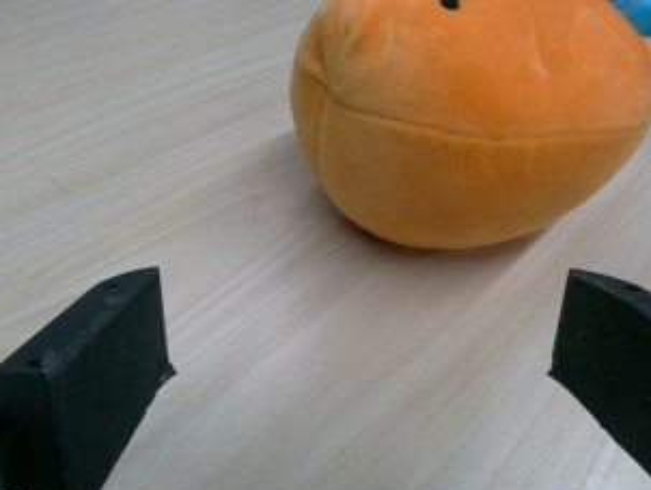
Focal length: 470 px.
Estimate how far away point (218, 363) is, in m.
0.170
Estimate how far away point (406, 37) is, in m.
0.140
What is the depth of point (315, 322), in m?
0.184
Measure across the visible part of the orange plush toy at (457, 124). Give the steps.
True size ≈ 12.7 cm
Edge pixels: (296, 124), (649, 124)
Apparent size = 649 - 296 = 353 px
